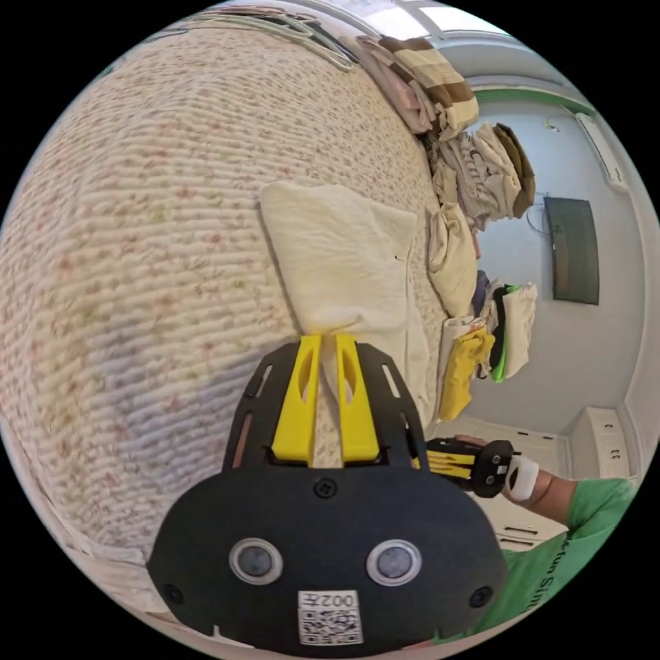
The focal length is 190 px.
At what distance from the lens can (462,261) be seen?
14.96 inches

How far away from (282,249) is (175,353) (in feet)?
0.380

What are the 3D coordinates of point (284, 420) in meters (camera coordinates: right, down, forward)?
(-0.020, 0.034, 0.072)

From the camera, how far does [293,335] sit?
0.176 meters

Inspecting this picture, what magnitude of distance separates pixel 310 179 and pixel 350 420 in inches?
8.98

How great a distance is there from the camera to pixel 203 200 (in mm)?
108

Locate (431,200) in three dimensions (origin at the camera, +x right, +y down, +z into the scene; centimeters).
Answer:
(27.7, -38.3, 42.6)

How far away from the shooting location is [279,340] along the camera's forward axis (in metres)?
0.167

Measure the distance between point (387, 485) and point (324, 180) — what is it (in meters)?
0.264

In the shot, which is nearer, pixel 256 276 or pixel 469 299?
pixel 256 276

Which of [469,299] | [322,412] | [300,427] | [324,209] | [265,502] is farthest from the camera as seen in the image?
[469,299]

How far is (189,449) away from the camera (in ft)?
0.381

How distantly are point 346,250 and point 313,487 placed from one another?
0.586ft

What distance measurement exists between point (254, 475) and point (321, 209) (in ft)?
0.603

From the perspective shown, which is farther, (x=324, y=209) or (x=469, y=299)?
(x=469, y=299)

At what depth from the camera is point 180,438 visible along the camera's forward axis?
112 mm

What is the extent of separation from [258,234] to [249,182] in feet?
0.175

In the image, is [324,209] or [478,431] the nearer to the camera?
[324,209]

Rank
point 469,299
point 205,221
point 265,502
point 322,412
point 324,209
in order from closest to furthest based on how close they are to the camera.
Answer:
point 265,502 → point 205,221 → point 324,209 → point 322,412 → point 469,299

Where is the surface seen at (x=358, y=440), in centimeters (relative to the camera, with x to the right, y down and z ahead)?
(0.9, 3.8, 6.5)

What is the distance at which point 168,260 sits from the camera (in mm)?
100

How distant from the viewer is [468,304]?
0.516 m

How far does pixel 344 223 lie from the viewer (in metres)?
0.164
